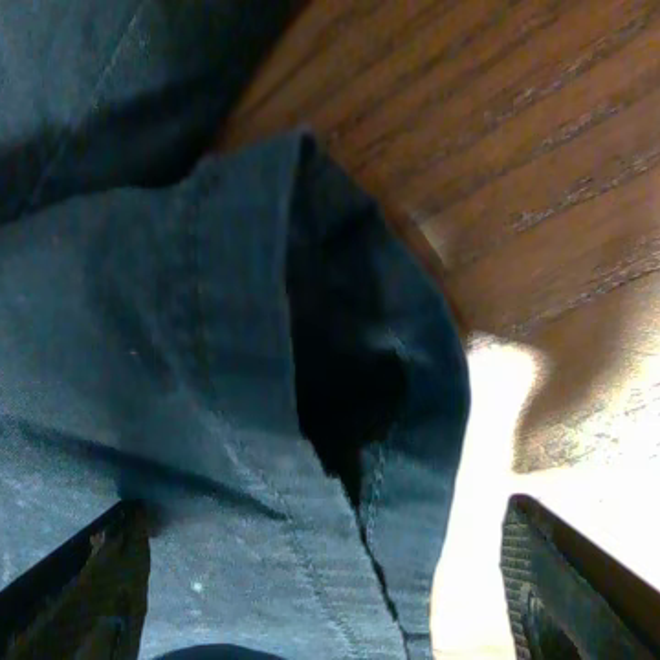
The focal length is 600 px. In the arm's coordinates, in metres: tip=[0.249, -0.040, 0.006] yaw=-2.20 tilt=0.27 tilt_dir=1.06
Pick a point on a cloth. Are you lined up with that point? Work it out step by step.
Cloth: at (72, 323)
Going straight down, the gripper lands at: (336, 500)
Gap right in the image ≈ -0.045 m
Gap up in the image ≈ 0.031 m
Image right, in the arm's axes = (cos(yaw), sin(yaw)) = (cos(-2.20), sin(-2.20)) = (-0.589, -0.808)
Image up, in the arm's axes = (-sin(yaw), cos(yaw)) = (0.808, -0.589)
Move = gap right × image right + gap up × image up = -0.045 × (-0.589, -0.808) + 0.031 × (0.808, -0.589) = (0.052, 0.018) m
Goal = tip + move = (0.249, -0.040) + (0.052, 0.018) = (0.301, -0.022) m
Length of the move = √(0.052² + 0.018²) = 0.055 m
Lined up (within 0.02 m)? 0.055 ≥ 0.02, so no
